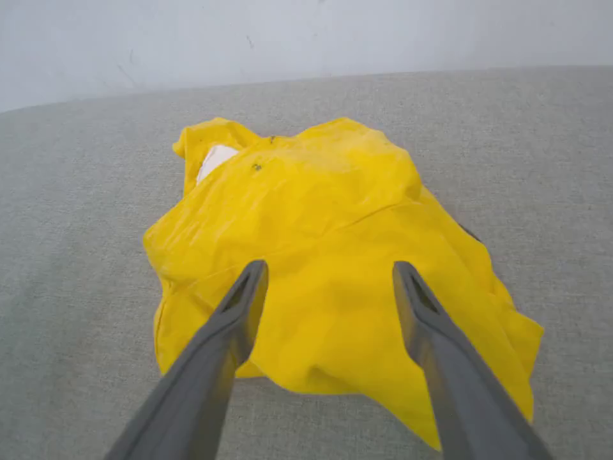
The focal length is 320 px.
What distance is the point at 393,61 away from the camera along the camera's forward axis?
0.490 m

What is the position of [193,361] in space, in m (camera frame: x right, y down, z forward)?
(-0.025, 0.030, 0.073)

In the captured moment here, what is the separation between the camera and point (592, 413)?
137 mm

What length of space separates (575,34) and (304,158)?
0.505 meters

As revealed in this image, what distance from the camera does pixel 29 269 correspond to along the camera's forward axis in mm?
262

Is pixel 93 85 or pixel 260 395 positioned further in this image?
pixel 93 85

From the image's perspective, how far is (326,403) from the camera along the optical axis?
0.167 metres

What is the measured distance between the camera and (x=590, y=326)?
156mm

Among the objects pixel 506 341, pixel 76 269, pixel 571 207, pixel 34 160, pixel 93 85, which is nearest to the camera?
pixel 506 341

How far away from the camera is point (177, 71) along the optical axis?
1.919ft

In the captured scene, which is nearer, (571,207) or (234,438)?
(234,438)

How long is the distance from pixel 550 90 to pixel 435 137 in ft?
0.478

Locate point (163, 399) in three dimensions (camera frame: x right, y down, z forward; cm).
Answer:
(-2.8, 3.3, 6.4)

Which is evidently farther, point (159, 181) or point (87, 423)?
point (159, 181)

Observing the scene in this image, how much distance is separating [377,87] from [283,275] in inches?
11.17

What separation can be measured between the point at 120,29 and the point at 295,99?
0.399 metres

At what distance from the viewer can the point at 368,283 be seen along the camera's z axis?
5.01 inches

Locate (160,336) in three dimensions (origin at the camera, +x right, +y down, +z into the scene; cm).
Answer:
(-7.7, 5.6, 17.3)

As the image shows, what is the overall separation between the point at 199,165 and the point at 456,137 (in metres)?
0.214

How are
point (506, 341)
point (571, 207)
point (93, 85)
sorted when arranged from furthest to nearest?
1. point (93, 85)
2. point (571, 207)
3. point (506, 341)

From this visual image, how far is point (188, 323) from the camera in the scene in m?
0.176

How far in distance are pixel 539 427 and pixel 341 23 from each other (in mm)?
519

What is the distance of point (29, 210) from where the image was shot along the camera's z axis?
30.7cm
